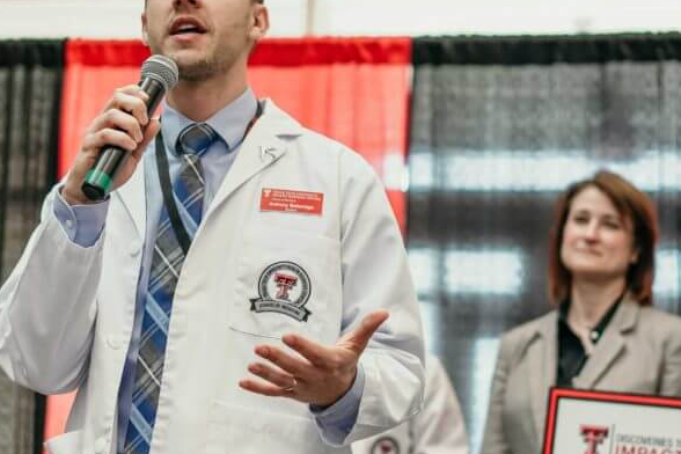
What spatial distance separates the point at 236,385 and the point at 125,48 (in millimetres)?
3683

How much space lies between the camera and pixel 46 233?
4.66 ft

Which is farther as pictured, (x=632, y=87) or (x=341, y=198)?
(x=632, y=87)

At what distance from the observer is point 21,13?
540cm

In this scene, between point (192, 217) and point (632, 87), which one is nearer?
point (192, 217)

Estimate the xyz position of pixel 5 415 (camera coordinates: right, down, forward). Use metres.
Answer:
(-1.33, 0.75, 4.75)

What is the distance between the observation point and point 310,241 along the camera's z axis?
1498 mm

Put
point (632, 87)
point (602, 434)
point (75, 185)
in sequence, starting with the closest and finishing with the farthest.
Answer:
1. point (75, 185)
2. point (602, 434)
3. point (632, 87)

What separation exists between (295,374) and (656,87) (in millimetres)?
3516

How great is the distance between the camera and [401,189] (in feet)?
15.2

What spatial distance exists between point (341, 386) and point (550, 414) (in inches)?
52.4

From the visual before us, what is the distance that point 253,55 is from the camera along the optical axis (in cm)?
486

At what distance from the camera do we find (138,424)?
1.45 metres

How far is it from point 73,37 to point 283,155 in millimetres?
3851

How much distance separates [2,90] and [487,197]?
206 centimetres

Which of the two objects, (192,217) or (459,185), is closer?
(192,217)

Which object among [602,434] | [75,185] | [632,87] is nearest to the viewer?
[75,185]

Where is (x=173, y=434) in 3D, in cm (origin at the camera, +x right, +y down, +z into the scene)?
(-20, 25, 140)

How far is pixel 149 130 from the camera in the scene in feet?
4.80

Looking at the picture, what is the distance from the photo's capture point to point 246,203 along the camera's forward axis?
1.52m

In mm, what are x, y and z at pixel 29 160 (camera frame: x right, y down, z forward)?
(-1267, -269, 4943)

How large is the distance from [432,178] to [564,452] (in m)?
2.21

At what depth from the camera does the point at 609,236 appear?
3.06 metres
